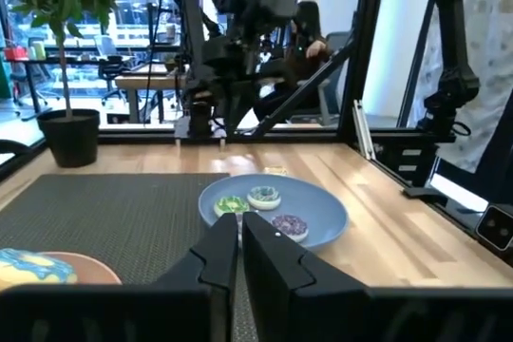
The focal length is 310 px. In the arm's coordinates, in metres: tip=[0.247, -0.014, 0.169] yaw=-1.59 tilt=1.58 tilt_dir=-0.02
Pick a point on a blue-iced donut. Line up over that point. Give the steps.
Blue-iced donut: at (11, 267)
Where the gripper would land: below the image
Offset right in the image ~ -0.167 m
Offset up in the image ~ 0.105 m
Image right, in the arm's axes = (cos(yaw), sin(yaw)) = (cos(-1.59), sin(-1.59)) = (-0.019, -1.000)
Image up, in the arm's axes = (-sin(yaw), cos(yaw)) = (1.000, -0.019)
Move = offset right * image right + offset up * image up = -0.167 * (-0.019, -1.000) + 0.105 * (1.000, -0.019) = (0.108, 0.165) m
Target = tip + move = (0.247, -0.014) + (0.108, 0.165) = (0.355, 0.151) m
Length of the move = sqrt(0.108**2 + 0.165**2) = 0.197 m
Lined up before moving (within 0.02 m)? 0.197 >= 0.02, so no
